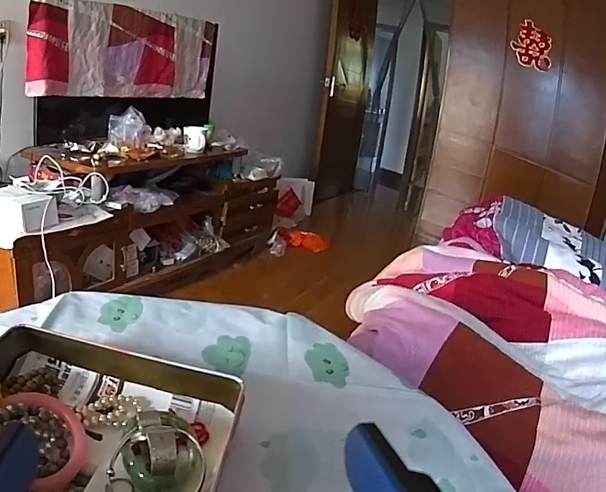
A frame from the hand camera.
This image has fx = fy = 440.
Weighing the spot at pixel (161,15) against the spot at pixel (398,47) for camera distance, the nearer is the spot at pixel (161,15).
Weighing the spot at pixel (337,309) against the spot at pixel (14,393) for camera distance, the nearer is the spot at pixel (14,393).
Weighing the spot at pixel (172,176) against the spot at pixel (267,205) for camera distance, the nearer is the spot at pixel (172,176).
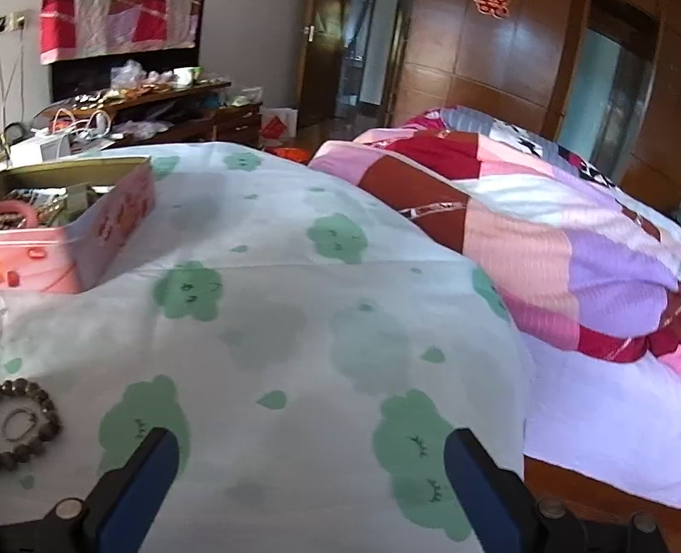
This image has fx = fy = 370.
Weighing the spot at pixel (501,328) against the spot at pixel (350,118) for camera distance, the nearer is the spot at pixel (501,328).
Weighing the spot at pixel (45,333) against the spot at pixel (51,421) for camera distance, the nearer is the spot at pixel (51,421).
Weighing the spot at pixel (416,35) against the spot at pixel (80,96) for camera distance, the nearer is the spot at pixel (80,96).
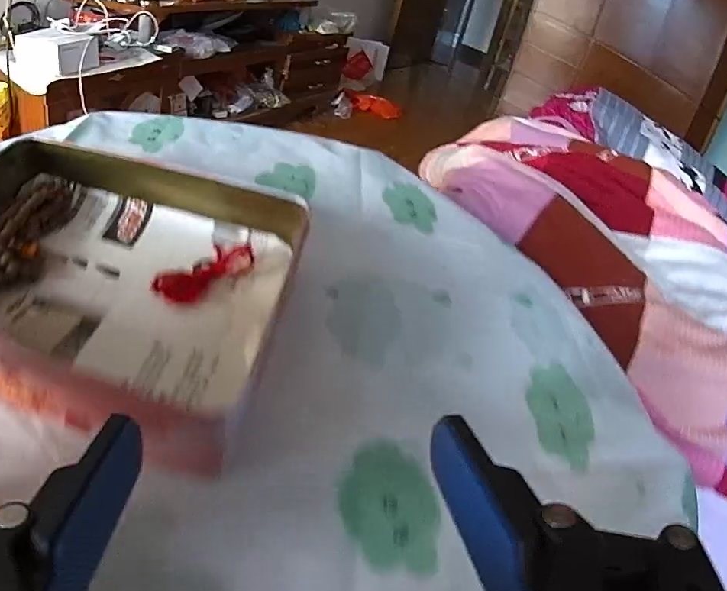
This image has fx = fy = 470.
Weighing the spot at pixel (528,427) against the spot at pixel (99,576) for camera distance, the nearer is the spot at pixel (99,576).
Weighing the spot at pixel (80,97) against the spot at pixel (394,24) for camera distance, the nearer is the spot at pixel (80,97).
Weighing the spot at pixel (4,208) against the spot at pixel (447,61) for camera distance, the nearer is the spot at pixel (4,208).
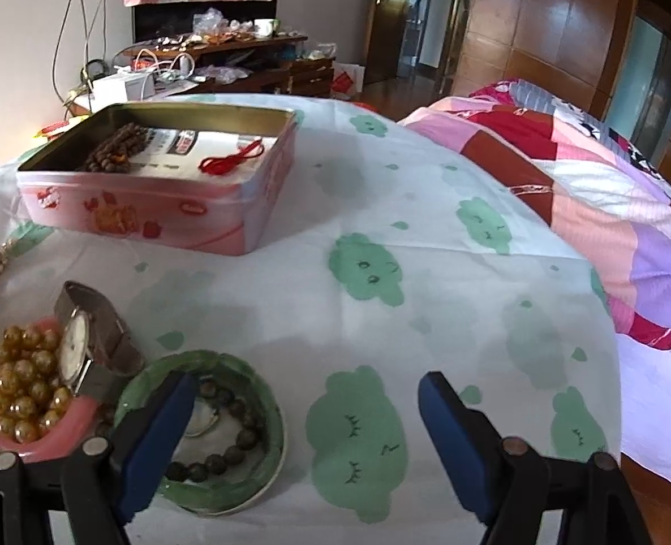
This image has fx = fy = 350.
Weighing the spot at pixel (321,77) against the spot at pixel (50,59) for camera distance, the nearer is the spot at pixel (50,59).
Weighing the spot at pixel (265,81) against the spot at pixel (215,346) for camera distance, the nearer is the spot at pixel (215,346).
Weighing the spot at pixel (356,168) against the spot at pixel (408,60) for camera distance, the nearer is the spot at pixel (356,168).
